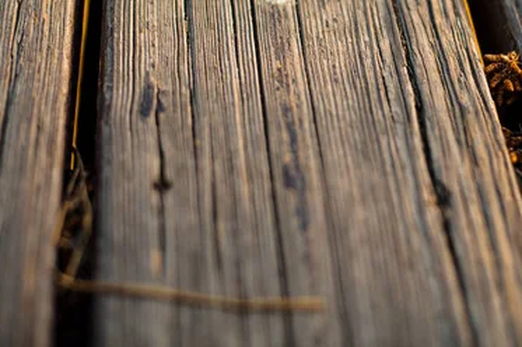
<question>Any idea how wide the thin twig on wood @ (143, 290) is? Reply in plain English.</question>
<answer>Edge to edge, the thin twig on wood @ (143, 290) spans 0.3 cm.</answer>
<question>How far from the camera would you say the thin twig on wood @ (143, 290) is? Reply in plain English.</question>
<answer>The camera is separated from the thin twig on wood @ (143, 290) by 22.5 cm.</answer>
